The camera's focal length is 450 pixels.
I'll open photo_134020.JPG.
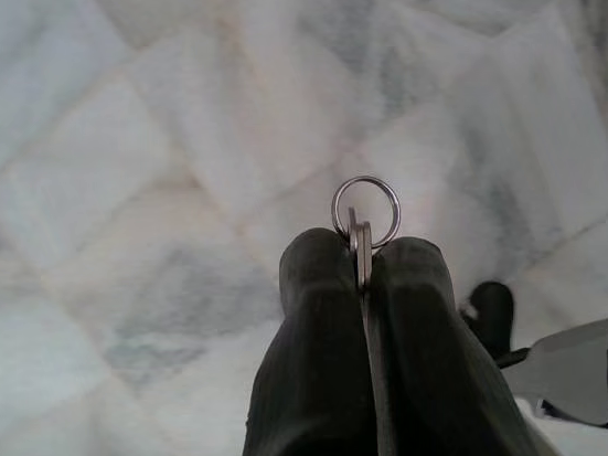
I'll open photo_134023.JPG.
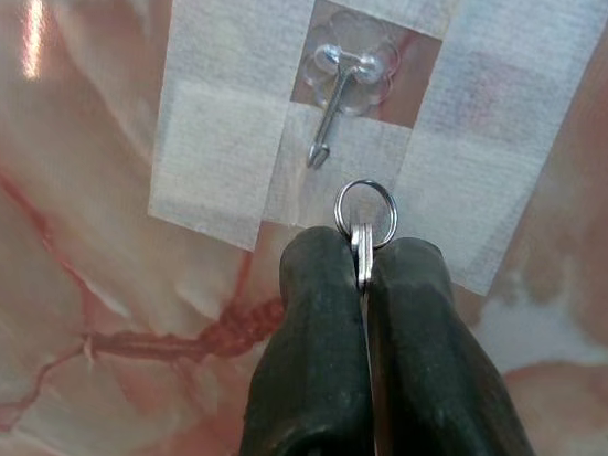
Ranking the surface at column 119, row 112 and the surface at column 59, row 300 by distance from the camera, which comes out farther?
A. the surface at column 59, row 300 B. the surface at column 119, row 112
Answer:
A
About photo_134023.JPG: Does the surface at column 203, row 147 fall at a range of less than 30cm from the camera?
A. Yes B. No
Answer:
A
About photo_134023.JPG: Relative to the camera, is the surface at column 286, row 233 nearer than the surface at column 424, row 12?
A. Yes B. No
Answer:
B
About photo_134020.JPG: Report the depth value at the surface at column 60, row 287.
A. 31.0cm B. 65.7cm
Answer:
B
